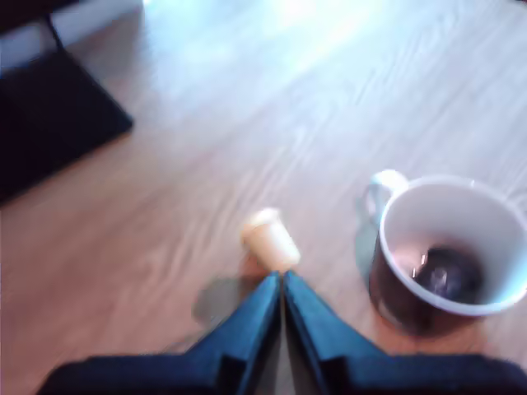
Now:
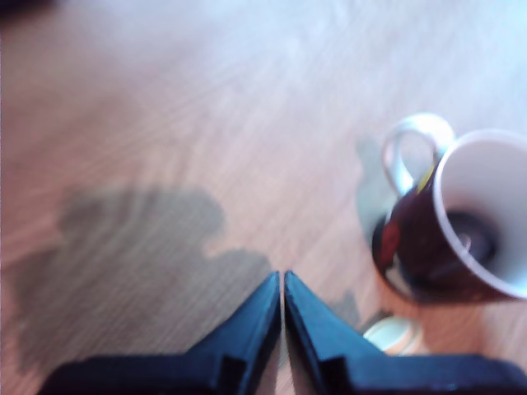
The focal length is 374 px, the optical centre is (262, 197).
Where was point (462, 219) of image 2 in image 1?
[440, 254]
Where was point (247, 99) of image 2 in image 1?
[261, 177]
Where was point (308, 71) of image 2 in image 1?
[311, 149]
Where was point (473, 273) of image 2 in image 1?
[414, 293]
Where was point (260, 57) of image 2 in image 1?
[272, 144]
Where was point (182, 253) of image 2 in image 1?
[207, 299]
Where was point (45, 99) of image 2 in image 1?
[118, 194]
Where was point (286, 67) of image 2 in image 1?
[293, 148]
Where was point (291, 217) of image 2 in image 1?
[296, 266]
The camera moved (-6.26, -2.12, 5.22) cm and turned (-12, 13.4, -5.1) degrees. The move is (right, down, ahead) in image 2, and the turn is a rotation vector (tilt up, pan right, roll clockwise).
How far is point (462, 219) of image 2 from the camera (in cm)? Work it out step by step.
Same point in image 1: (440, 254)
Lens distortion: small
Without the rotation = (440, 254) rotated by (12, -13.4, 5.1) degrees = (338, 184)
Parallax in x = 338 − 462 = -124 px
Pixels from centre = 338 − 262 = 76 px
Depth = (focal length × move right − pixels from centre × move ahead) / parallax = (374 × (-6.26) − 76 × 5.22) / (-124) = (-2341.24 − 396.72) / (-124) = -2737.96 / (-124) = 22.1 cm
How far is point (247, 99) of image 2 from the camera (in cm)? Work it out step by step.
Same point in image 1: (261, 177)
Lens distortion: small
Without the rotation = (261, 177) rotated by (12, -13.4, 5.1) degrees = (176, 90)
Parallax in x = 176 − 247 = -71 px
Pixels from centre = 176 − 262 = -86 px
Depth = (focal length × move right − pixels from centre × move ahead) / parallax = (374 × (-6.26) − (-86) × 5.22) / (-71) = (-2341.24 − (-448.92)) / (-71) = -1892.32 / (-71) = 26.7 cm
